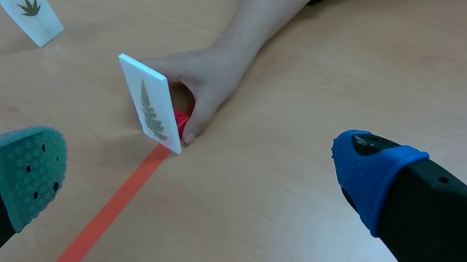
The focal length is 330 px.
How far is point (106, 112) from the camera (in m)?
0.428
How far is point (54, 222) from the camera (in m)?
0.342
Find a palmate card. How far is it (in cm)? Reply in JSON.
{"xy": [23, 1], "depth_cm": 47.5}
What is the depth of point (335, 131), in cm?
38.6
